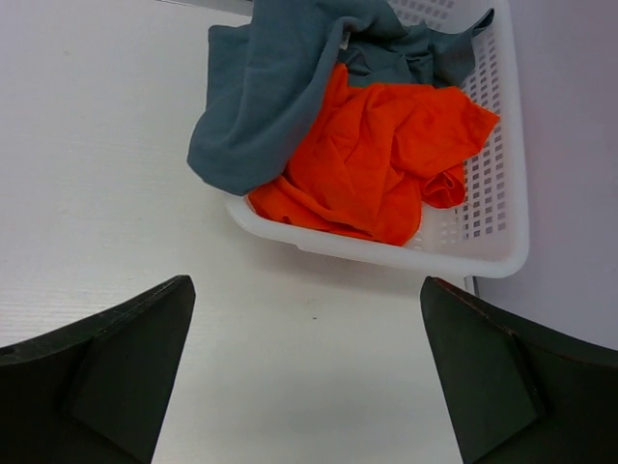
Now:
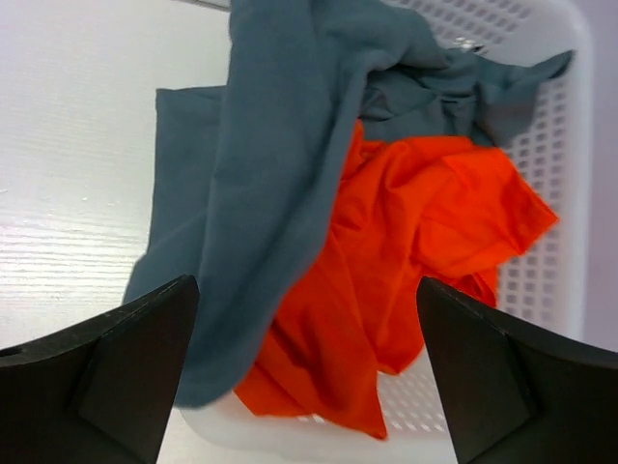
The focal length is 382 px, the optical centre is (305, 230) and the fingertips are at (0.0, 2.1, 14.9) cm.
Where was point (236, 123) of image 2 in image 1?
[259, 36]
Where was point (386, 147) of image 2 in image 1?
[367, 87]
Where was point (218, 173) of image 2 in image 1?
[249, 63]
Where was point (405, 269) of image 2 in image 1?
[388, 165]
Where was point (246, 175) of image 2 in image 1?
[267, 63]
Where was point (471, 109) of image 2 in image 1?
[430, 64]
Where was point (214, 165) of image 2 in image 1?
[247, 60]
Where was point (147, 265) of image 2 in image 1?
[206, 116]
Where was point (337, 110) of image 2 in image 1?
[325, 44]
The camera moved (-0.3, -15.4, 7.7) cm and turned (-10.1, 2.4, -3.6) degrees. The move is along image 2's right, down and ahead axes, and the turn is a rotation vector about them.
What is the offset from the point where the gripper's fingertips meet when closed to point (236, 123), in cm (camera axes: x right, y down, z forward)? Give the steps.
Match in image 1: (259, 36)
Lens distortion: small
Without the rotation = (259, 36) rotated by (10.1, -2.4, 3.6) degrees = (252, -63)
Parallax in y = -63 - 123 = -186 px
Pixels from centre = -63 - 230 = -293 px
Depth = (focal length * move down - pixels from centre * move ahead) / parallax = (382 * (-15.4) - (-293) * 7.7) / (-186) = (-5882.8 - (-2256.1)) / (-186) = -3626.7 / (-186) = 19.5 cm
Right of the camera = (x - centre x) * depth / focal length = (236 - 305) * 19.5 / 382 = -3.5 cm
Down from the camera = (y - centre y) * depth / focal length = (123 - 230) * 19.5 / 382 = -5.5 cm
Offset = (right, down, depth) - fingertips = (-3.5, -5.5, 19.5) - (0.0, 2.1, 14.9) = (-3.5, -7.6, 4.6) cm
Between the fingers? no
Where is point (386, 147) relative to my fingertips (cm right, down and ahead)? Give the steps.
Match in image 1: (367, 87)
Lens distortion: small
Without the rotation = (367, 87) rotated by (10.1, -2.4, 3.6) degrees = (367, 9)
Parallax in y = 9 - 147 = -138 px
Pixels from centre = 9 - 230 = -221 px
Depth = (focal length * move down - pixels from centre * move ahead) / parallax = (382 * (-15.4) - (-221) * 7.7) / (-138) = (-5882.8 - (-1701.7)) / (-138) = -4181.1 / (-138) = 30.3 cm
Right of the camera = (x - centre x) * depth / focal length = (386 - 305) * 30.3 / 382 = 6.4 cm
Down from the camera = (y - centre y) * depth / focal length = (147 - 230) * 30.3 / 382 = -6.6 cm
Offset = (right, down, depth) - fingertips = (6.4, -6.6, 30.3) - (0.0, 2.1, 14.9) = (6.4, -8.7, 15.4) cm
Between the fingers? no
